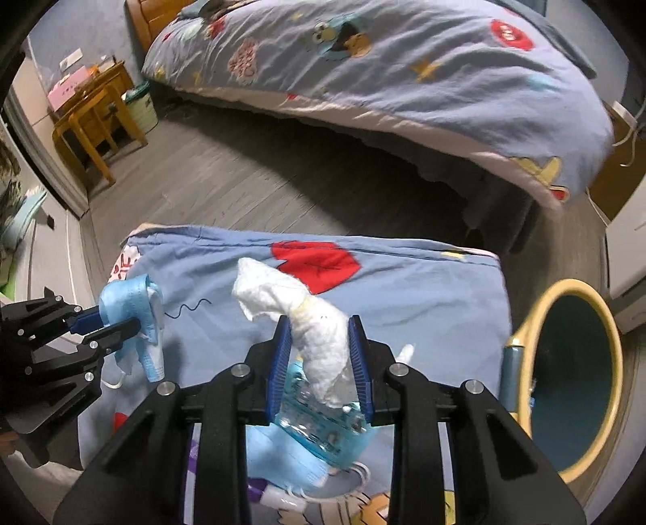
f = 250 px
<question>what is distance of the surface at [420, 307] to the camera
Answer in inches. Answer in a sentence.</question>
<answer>From the viewpoint of this photo, the surface at [420, 307] is 8.9in away.</answer>
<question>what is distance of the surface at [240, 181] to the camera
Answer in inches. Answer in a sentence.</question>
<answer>From the viewpoint of this photo, the surface at [240, 181] is 26.8in away.</answer>
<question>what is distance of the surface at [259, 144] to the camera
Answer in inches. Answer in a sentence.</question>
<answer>From the viewpoint of this photo, the surface at [259, 144] is 30.0in away.</answer>
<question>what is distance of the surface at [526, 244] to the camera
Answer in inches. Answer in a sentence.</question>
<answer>From the viewpoint of this photo, the surface at [526, 244] is 15.1in away.</answer>
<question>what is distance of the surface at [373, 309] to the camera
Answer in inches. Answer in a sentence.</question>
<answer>From the viewpoint of this photo, the surface at [373, 309] is 9.1in away.</answer>
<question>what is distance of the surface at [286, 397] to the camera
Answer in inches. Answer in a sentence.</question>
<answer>From the viewpoint of this photo, the surface at [286, 397] is 7.5in away.</answer>
